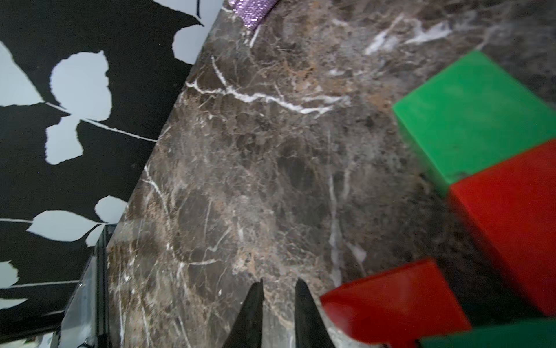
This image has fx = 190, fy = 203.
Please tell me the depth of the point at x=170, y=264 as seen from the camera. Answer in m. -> 0.234
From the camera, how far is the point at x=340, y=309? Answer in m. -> 0.076
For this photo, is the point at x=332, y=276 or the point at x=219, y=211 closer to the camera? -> point at x=332, y=276
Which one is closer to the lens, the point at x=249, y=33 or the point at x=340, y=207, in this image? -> point at x=340, y=207
